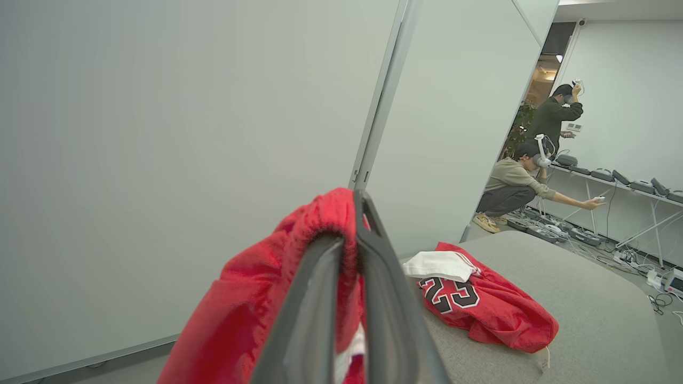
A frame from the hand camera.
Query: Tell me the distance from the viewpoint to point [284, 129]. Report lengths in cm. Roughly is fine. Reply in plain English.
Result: The depth of point [284, 129] is 57 cm.
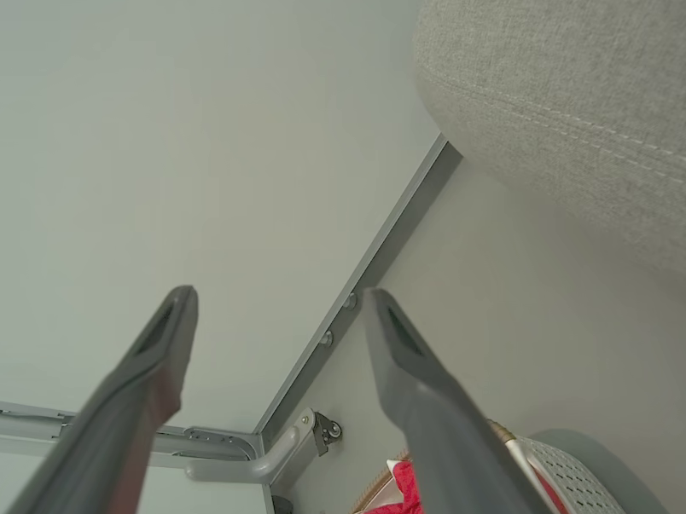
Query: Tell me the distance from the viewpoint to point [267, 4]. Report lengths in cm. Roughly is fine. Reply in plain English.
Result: The depth of point [267, 4] is 52 cm.
